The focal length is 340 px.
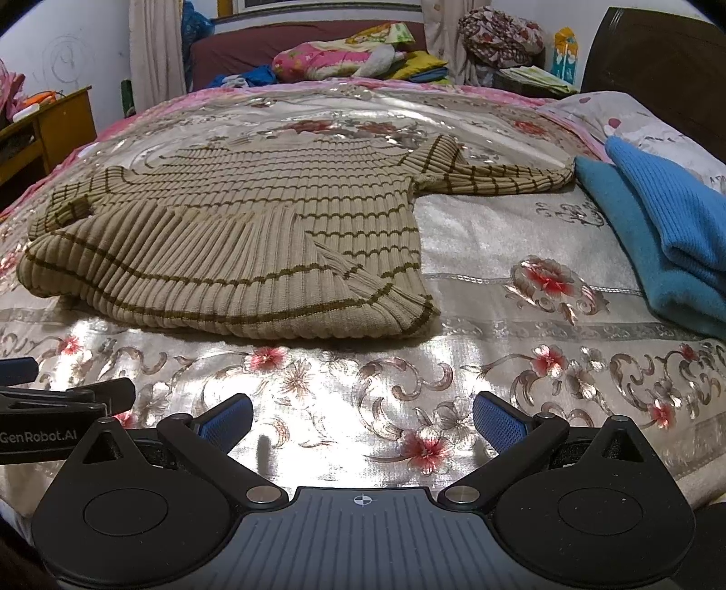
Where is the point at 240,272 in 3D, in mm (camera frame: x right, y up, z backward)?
(-82, 27, -215)

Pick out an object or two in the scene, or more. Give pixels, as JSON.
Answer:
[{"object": "desk", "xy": [50, 123]}, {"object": "blue folded garments", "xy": [654, 238]}]

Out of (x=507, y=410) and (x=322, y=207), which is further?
(x=322, y=207)

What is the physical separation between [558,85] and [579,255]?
1.467 meters

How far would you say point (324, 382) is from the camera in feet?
0.617

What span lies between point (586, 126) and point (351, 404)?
3.036ft

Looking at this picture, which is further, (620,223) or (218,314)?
(620,223)

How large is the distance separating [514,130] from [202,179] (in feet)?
2.192

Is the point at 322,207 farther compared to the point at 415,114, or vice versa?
the point at 415,114

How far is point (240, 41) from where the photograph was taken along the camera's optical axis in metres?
1.585

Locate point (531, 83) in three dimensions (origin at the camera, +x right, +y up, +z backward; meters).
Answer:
(0.768, 1.051, -1.157)

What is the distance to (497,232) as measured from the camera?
0.298 metres

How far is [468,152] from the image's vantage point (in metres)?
0.479

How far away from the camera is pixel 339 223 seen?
0.282 metres

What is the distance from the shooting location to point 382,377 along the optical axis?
19.1cm

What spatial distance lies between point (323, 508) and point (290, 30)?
2402 mm

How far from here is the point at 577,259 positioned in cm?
28.2

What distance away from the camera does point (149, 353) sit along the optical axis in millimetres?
198
